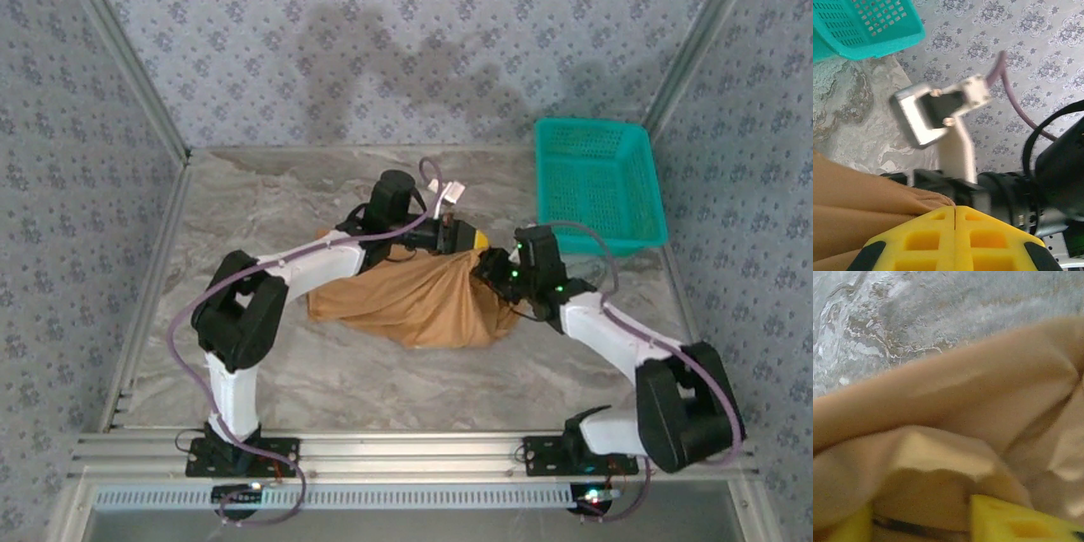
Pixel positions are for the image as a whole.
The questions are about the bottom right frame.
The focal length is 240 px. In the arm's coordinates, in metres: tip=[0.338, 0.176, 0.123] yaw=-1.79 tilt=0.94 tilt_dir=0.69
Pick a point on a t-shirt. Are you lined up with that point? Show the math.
T-shirt: at (965, 393)
Where the gripper would land if lowered vertically: (932, 504)
Offset right in the picture ≈ 0.006 m
Offset up in the picture ≈ 0.047 m
Picture right, in the arm's axes = (cos(yaw), sin(yaw)) = (cos(-1.79), sin(-1.79)) = (-0.217, -0.976)
Picture up, in the arm's axes = (-sin(yaw), cos(yaw)) = (0.976, -0.217)
Move = offset right × picture right + offset up × picture up = 0.006 × (-0.217, -0.976) + 0.047 × (0.976, -0.217) = (0.045, -0.016) m
Goal = tip + move = (0.338, 0.176) + (0.045, -0.016) = (0.383, 0.160) m
Distance to move = √(0.045² + (-0.016)²) = 0.048 m
Lined up (within 0.02 m)? 0.048 ≥ 0.02, so no
